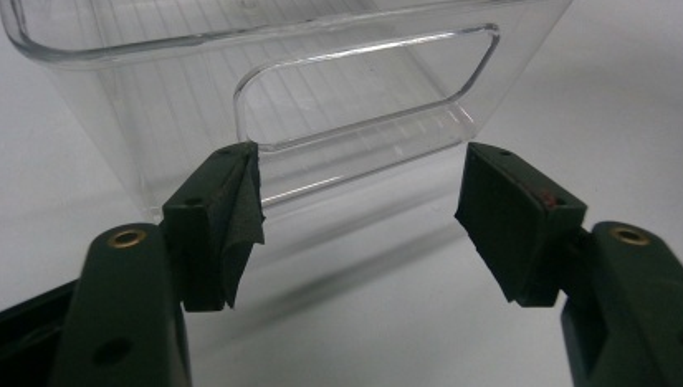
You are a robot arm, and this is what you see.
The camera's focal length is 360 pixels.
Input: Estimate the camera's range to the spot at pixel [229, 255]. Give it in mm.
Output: It's roughly 77 mm from the lens.
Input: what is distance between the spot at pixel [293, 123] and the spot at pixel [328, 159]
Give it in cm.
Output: Looks like 2.5 cm.
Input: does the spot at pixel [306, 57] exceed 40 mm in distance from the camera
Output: Yes.
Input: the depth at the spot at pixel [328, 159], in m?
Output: 0.157 m or so.
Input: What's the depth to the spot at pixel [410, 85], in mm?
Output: Close to 192 mm.
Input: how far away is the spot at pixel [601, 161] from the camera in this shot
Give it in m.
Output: Looks like 0.187 m.
